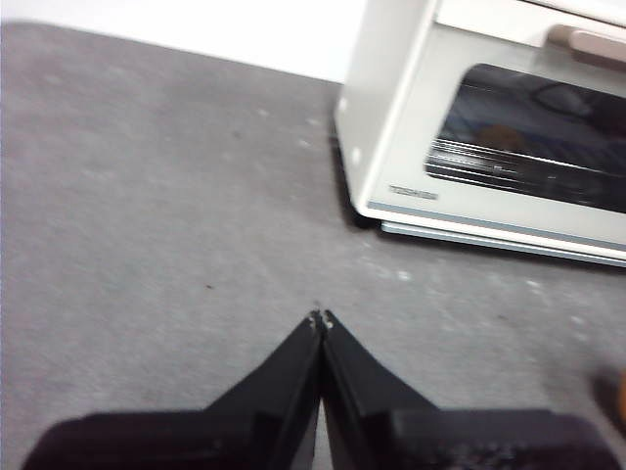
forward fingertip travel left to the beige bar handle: 179 mm
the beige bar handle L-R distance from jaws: Right by 160 mm
